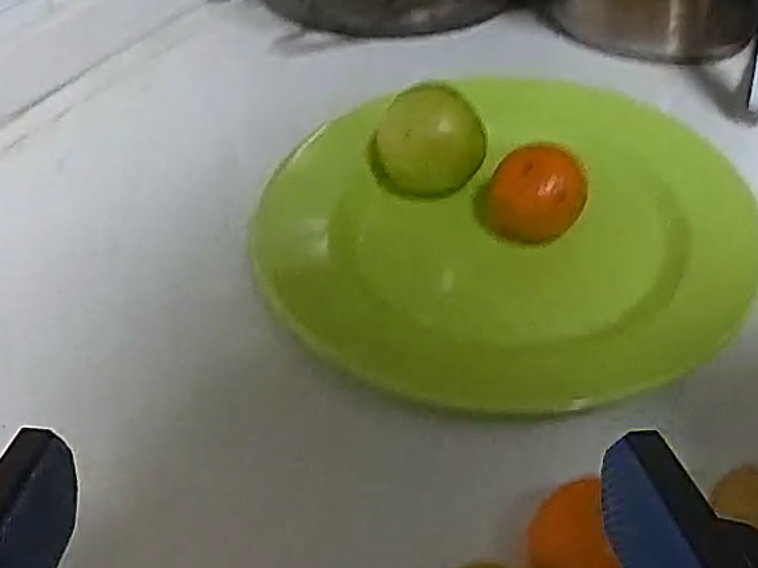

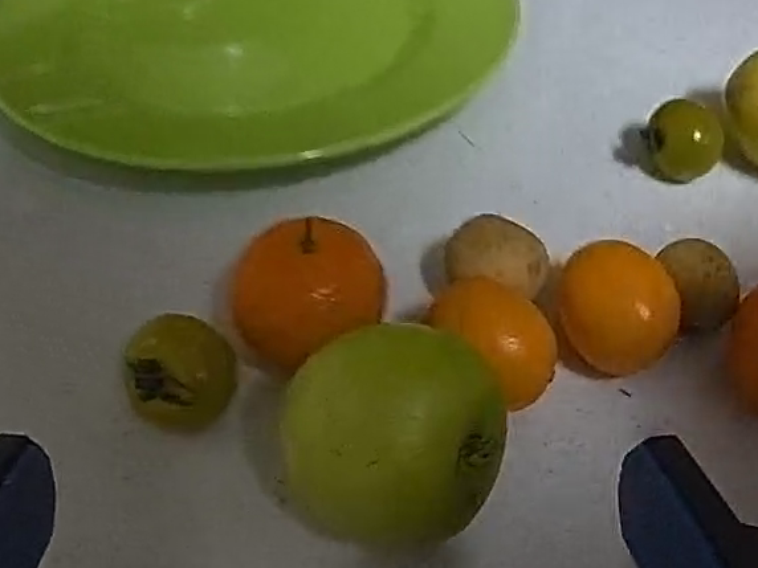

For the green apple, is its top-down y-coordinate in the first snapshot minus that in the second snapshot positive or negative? negative
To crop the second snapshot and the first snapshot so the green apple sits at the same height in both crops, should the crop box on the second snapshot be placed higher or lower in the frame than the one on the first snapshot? lower
